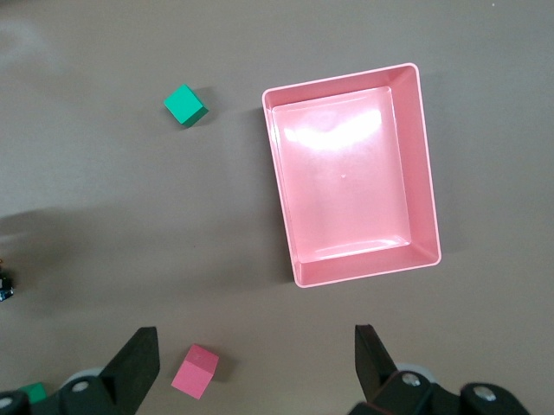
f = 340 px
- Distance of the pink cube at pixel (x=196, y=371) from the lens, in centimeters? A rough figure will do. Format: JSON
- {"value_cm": 62}
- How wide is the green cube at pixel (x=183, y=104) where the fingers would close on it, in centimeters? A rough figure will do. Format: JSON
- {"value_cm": 5}
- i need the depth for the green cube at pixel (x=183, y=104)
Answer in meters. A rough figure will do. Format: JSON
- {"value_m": 0.56}
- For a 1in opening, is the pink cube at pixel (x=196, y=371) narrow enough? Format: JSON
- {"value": false}
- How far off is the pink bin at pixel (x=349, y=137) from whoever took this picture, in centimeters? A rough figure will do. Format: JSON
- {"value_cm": 61}
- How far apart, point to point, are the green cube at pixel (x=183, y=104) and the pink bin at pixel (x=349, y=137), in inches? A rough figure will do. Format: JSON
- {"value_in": 12}
